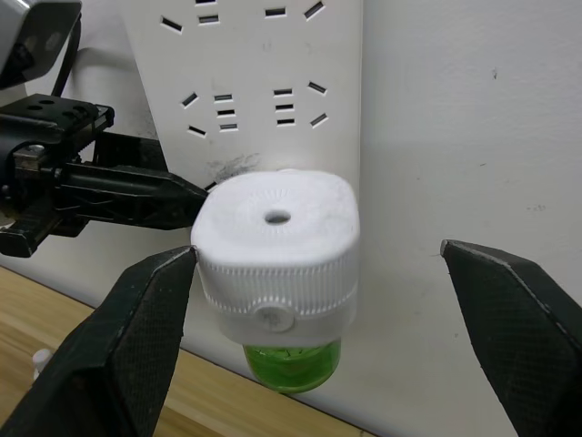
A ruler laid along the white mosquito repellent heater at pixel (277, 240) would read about 9 cm.
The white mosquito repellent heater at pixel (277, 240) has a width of 5 cm.
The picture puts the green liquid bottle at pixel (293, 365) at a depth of 14 cm.
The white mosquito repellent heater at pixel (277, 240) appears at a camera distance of 11 cm.
